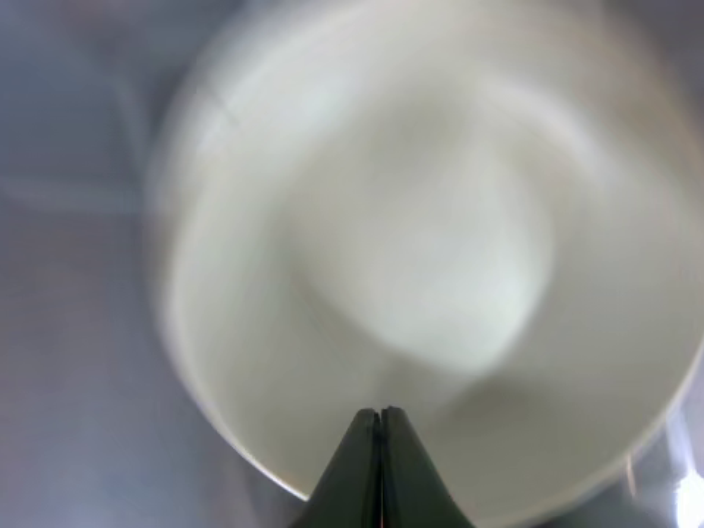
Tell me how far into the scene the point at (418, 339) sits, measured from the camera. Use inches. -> 8.7
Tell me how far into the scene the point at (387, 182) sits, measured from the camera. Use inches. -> 8.7
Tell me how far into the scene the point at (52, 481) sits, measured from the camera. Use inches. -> 10.0
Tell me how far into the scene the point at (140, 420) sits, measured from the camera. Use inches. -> 9.9
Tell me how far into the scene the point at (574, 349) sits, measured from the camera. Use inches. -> 8.0
